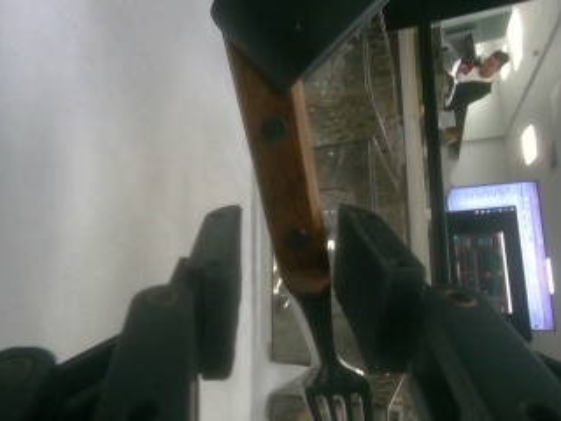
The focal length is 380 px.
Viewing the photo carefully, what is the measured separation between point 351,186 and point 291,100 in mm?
181

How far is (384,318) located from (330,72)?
0.238 m

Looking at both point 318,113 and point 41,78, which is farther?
point 318,113

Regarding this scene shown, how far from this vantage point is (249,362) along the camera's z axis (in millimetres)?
234

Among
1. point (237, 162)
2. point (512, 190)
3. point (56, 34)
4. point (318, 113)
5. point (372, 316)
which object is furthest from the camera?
point (512, 190)

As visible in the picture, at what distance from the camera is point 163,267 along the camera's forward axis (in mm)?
165

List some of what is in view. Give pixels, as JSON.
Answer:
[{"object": "tines", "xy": [332, 397]}]

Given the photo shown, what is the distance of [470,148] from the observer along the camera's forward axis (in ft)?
9.340

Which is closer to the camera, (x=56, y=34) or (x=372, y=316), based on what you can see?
(x=372, y=316)

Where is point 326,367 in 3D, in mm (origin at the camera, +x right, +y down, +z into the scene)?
(12, 42, 103)

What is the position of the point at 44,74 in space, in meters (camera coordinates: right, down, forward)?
(-0.075, -0.043, 0.116)

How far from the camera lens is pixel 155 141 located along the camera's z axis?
6.51 inches

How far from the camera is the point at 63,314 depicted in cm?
11.6

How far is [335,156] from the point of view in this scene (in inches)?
10.32

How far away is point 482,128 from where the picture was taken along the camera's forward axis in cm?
284.3

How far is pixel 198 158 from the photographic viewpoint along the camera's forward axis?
0.650 ft

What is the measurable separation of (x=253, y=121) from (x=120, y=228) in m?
0.085

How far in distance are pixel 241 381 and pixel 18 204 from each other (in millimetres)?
165
